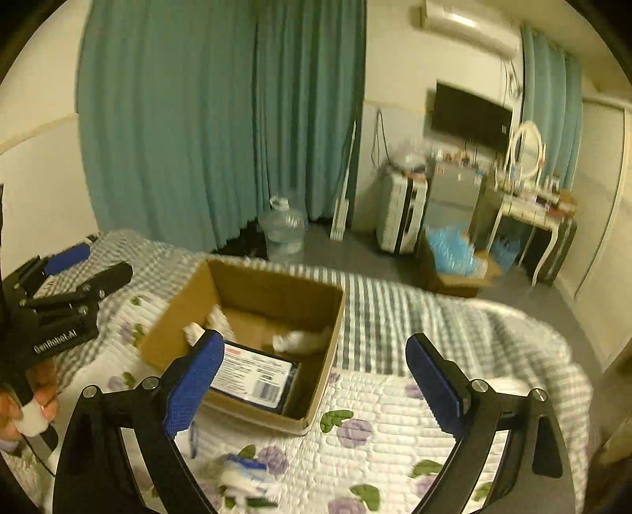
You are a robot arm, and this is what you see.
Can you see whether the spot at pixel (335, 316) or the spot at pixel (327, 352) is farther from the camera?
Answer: The spot at pixel (335, 316).
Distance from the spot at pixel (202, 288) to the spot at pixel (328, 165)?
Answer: 189.9 centimeters.
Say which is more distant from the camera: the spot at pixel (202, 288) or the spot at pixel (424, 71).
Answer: The spot at pixel (424, 71).
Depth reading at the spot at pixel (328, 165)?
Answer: 199.8 centimeters.
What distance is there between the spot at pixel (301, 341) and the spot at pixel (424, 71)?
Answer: 208.9 centimeters.
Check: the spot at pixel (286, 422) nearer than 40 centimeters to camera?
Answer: Yes.
